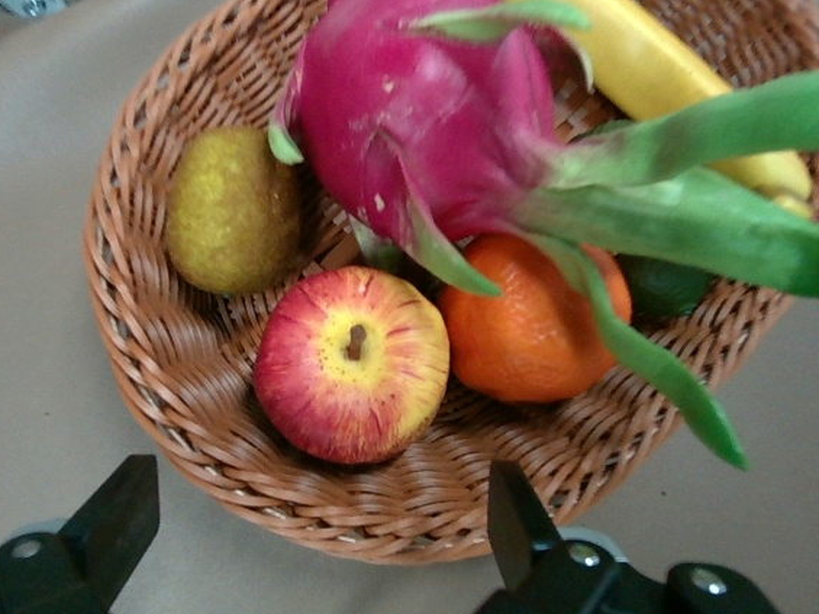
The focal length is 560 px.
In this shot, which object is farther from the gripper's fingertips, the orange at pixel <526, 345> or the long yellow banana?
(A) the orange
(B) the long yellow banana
(B)
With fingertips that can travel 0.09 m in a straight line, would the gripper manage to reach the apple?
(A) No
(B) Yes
(B)
